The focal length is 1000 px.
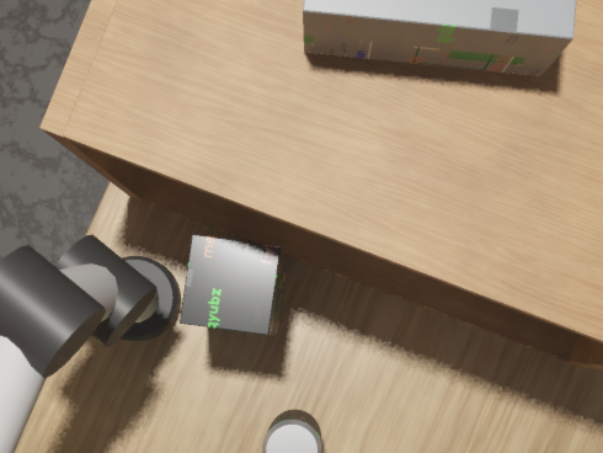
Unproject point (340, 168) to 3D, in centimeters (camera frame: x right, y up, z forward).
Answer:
(2.7, 4.0, 69.7)

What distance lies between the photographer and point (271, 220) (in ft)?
3.328

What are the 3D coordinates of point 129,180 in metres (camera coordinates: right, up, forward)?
(-0.159, 0.043, 0.940)

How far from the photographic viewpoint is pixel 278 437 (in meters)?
0.875

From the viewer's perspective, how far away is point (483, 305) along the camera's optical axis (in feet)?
3.288

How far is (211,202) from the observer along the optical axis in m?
1.017

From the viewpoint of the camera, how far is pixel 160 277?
3.252 feet

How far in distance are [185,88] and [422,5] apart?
182 millimetres

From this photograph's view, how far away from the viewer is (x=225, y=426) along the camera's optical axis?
39.72 inches

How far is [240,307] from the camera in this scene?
0.812m

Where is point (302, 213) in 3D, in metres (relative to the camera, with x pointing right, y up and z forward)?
(0.000, 0.009, 0.694)

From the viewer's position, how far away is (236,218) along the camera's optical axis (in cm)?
101.5

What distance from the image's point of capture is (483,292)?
2.252ft
